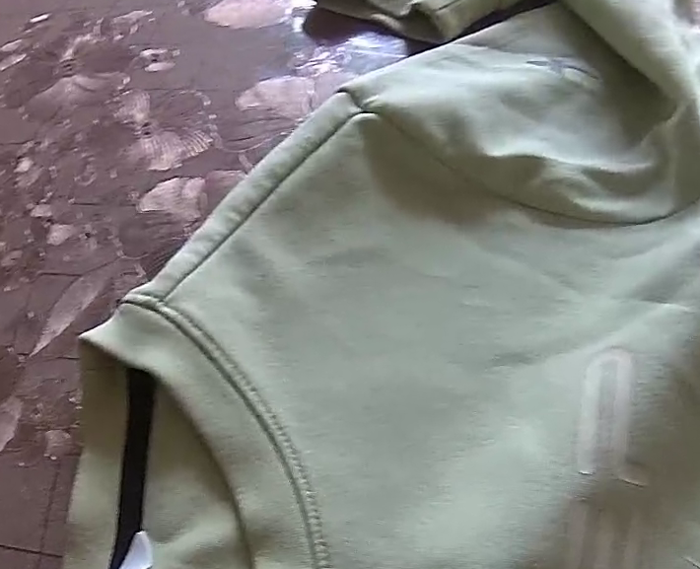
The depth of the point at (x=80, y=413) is two hundred twenty-six millimetres.
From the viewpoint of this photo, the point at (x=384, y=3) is three hundred thirty-two millimetres away.
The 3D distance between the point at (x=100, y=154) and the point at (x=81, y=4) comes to one hundred thirty-five millimetres.
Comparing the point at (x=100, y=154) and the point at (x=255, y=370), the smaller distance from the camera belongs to the point at (x=255, y=370).
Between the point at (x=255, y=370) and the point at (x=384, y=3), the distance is one hundred ninety-seven millimetres.
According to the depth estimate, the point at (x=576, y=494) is one hundred ninety millimetres from the camera.
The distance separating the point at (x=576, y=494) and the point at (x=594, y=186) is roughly one hundred twenty-six millimetres.
